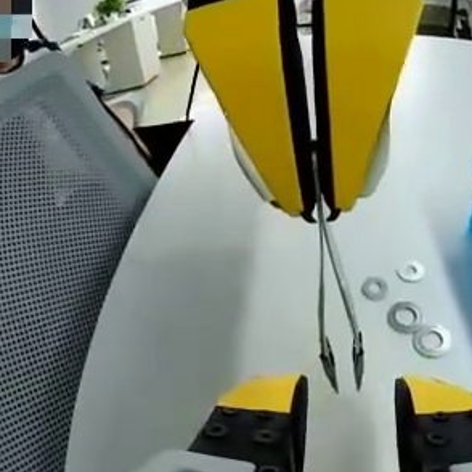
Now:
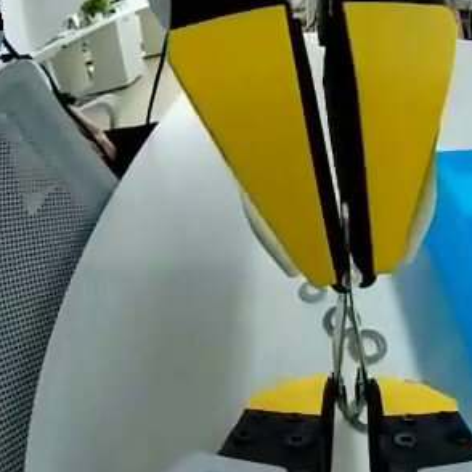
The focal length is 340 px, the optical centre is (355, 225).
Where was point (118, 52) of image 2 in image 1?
[134, 51]
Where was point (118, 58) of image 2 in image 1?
[134, 57]
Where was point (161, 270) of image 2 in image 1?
[214, 267]
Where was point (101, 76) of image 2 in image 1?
[118, 75]
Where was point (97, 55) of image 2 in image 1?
[112, 54]
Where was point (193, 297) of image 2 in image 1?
[252, 294]
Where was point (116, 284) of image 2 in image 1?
[165, 282]
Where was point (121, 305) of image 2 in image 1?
[172, 303]
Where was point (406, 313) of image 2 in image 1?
[464, 308]
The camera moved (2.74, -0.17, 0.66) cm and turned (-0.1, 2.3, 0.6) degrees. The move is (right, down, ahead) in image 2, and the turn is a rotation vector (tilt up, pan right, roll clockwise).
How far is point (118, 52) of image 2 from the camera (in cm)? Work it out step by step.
In image 1: (134, 51)
Lens distortion: too large to triangulate
Estimated depth: about 225.9 cm
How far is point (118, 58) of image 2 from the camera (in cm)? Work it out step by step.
In image 1: (134, 57)
Lens distortion: too large to triangulate
Estimated depth: about 230.3 cm
